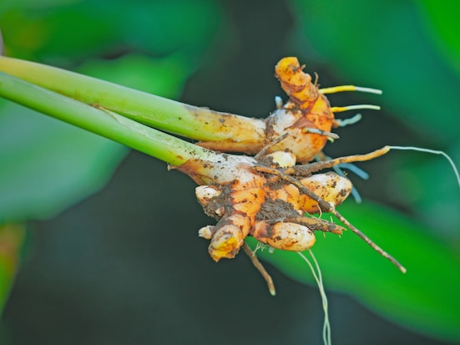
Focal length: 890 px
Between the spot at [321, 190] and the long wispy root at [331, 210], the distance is 1.5 centimeters.
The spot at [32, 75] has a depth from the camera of 45.1 centimeters.
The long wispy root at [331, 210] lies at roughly 46.4 centimeters from the camera.
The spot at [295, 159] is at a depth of 48.7 centimeters.
